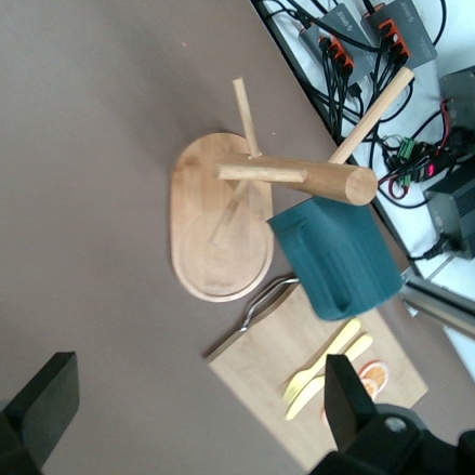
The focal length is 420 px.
I'm teleoperating. How do I nudge the gripper in its own frame to get to the cup located at x=344, y=259? -> 0.096 m to the right, 0.021 m up, 0.148 m forward
